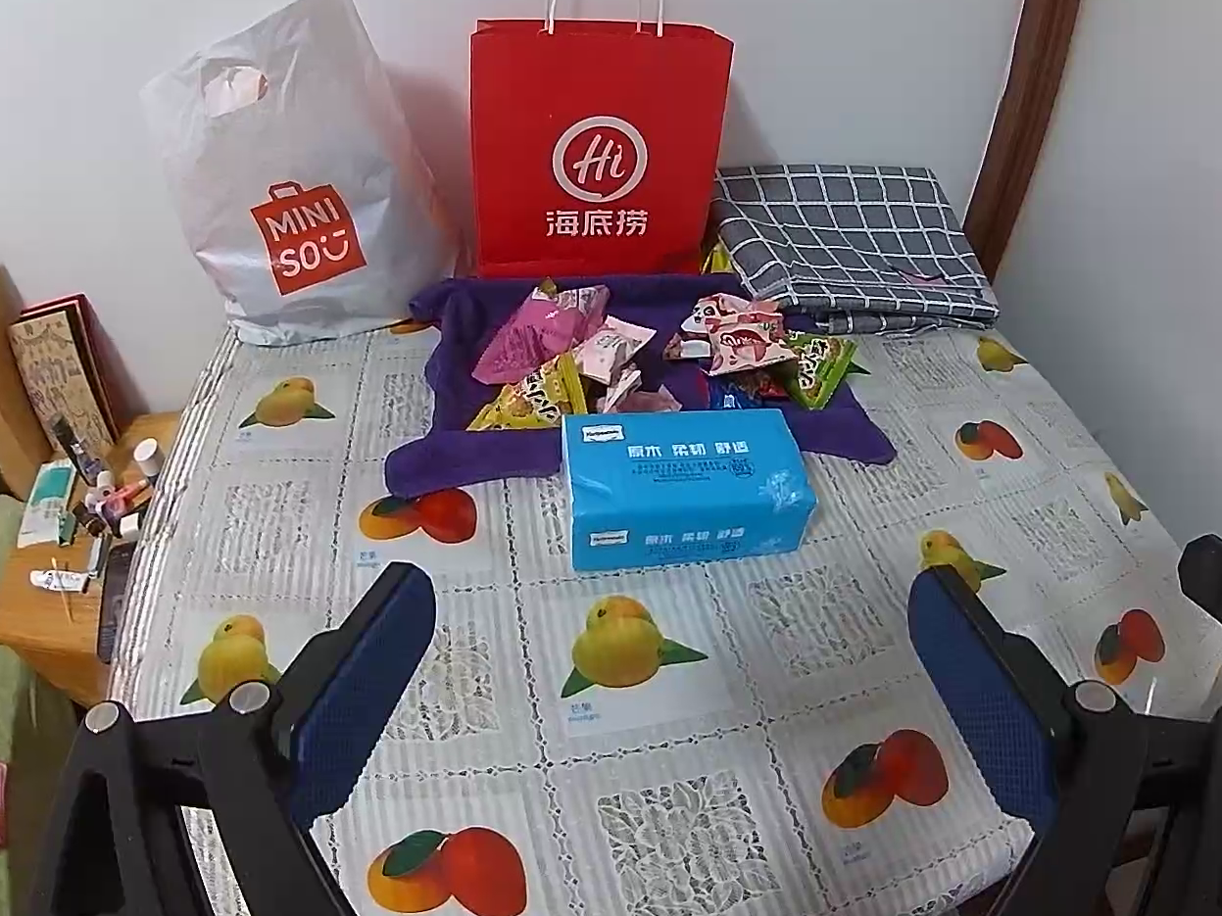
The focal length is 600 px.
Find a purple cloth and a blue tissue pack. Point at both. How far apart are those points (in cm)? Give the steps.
Purple cloth: at (466, 311), depth ≈ 51.7 cm
Blue tissue pack: at (662, 488), depth ≈ 35.5 cm
Difference in the image plane ≈ 22.3 cm
Depth difference = 51.7 - 35.5 = 16.2 cm
Total distance = sqrt(difference in the image plane^2 + depth difference^2) = sqrt(22.3^2 + 16.2^2) = 27.6 cm
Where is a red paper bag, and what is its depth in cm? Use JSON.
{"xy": [592, 120], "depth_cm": 47.3}
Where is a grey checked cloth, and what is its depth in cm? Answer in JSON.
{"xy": [864, 244], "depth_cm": 66.2}
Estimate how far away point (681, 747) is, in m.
0.289
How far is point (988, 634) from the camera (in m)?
0.082
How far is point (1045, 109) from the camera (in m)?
0.637
